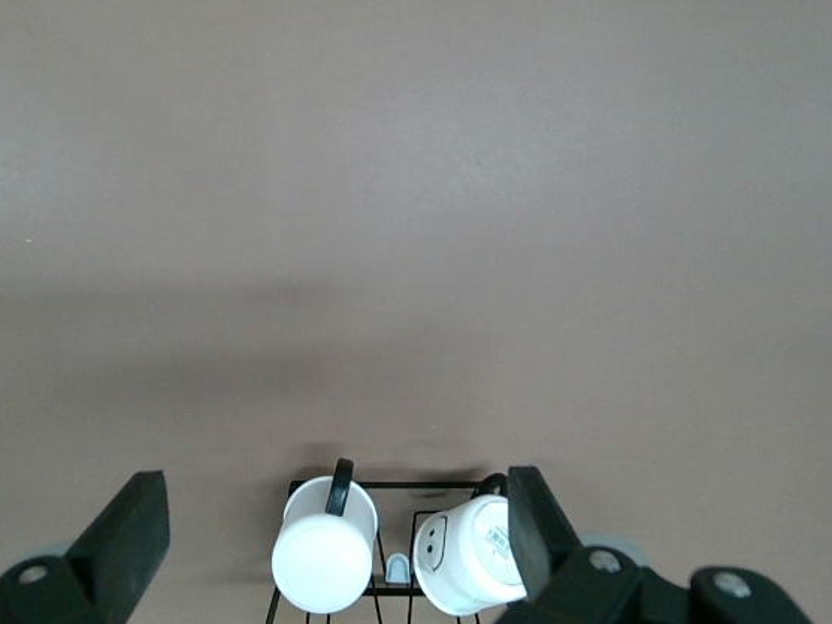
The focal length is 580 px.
> Tell me how much farther the gripper must advance to line up with the mug at (465, 565).
[1] 28.2 inches [2] 18.0 inches [3] 7.4 inches [4] 11.5 inches
4
> Tell me whether the mug at (465, 565) is above or below the gripper axis in the wrist view, and how far.
[1] 8.9 inches down [2] 8.9 inches up
1
> what depth is the cup at (321, 560) at
[1] 19.2 inches [2] 29.0 inches
1
